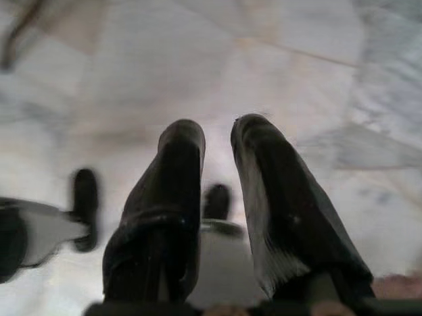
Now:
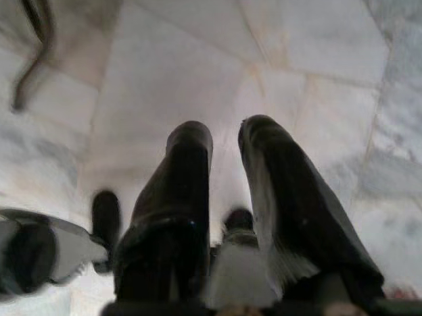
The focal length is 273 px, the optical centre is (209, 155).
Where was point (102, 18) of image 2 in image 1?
out of view
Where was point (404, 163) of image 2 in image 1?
[377, 137]
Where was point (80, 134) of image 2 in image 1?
[68, 97]
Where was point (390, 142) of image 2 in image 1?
[365, 117]
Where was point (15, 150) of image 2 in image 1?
out of view
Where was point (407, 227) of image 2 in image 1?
[380, 196]
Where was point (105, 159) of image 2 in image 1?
[93, 123]
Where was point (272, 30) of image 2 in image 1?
[261, 7]
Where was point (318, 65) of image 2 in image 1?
[302, 43]
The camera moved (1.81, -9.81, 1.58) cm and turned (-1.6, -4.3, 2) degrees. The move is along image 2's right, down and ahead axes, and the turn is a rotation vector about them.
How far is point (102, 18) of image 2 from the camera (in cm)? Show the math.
In image 1: out of view, so can't triangulate
Depth by eye ≈ 67.2 cm
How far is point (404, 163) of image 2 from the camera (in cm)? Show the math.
In image 1: (377, 137)
Lens distortion: small
Without the rotation = (377, 137) rotated by (1.6, 4.3, -2) degrees = (406, 122)
Shift in y = 122 − 163 = -41 px
Pixels from centre = 122 − 155 = -33 px
Depth = (focal length × move down − pixels from centre × move ahead) ÷ shift = (273 × (-9.81) − (-33) × 1.58) ÷ (-41) = (-2678.13 − (-52.14)) ÷ (-41) = -2625.99 ÷ (-41) = 64.0 cm
